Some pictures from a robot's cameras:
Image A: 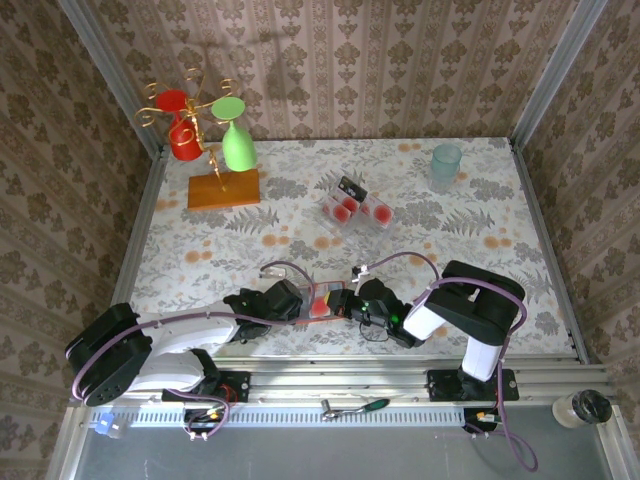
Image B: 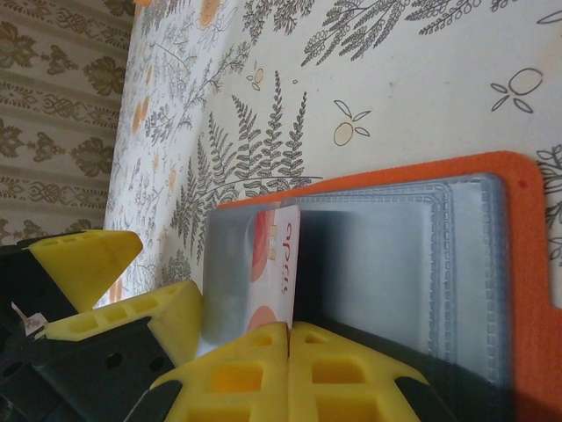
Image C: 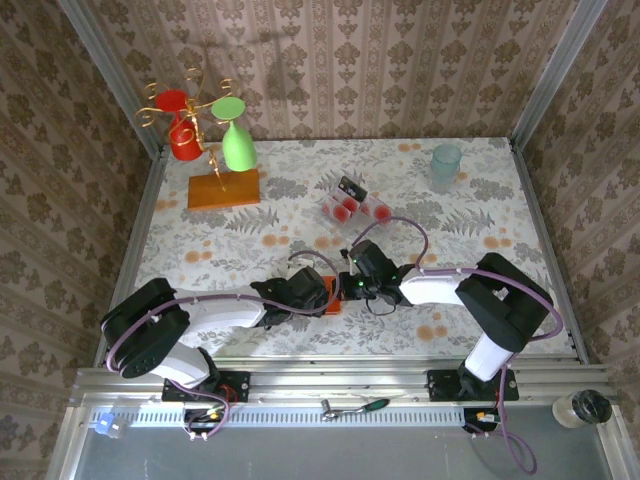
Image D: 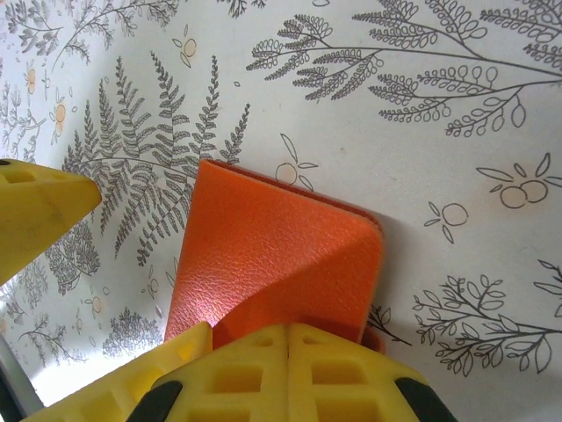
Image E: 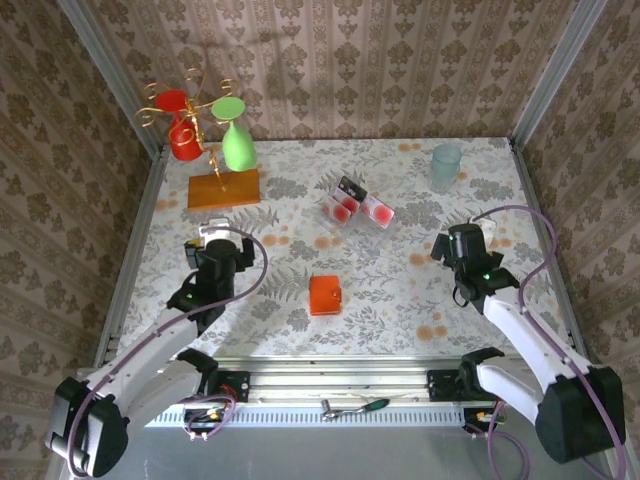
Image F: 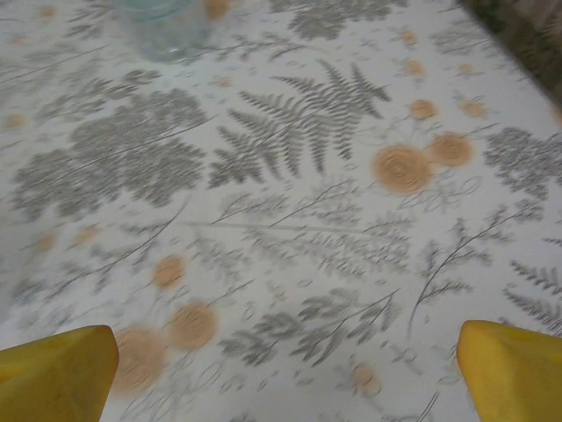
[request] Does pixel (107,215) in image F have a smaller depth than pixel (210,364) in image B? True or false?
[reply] false
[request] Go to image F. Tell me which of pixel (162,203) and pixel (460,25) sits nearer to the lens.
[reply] pixel (162,203)
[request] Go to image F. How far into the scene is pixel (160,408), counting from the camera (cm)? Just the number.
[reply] 19.2
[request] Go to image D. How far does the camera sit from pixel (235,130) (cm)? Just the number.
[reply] 12.7
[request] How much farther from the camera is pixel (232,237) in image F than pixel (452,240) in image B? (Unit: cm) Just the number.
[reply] 15.7
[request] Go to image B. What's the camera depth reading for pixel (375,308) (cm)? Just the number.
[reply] 8.8
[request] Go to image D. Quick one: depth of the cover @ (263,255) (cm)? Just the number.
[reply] 10.2
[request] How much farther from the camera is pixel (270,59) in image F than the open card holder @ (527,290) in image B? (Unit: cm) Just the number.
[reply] 23.0
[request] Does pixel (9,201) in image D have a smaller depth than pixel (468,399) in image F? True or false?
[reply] true
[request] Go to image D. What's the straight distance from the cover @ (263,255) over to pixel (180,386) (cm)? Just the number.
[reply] 4.6
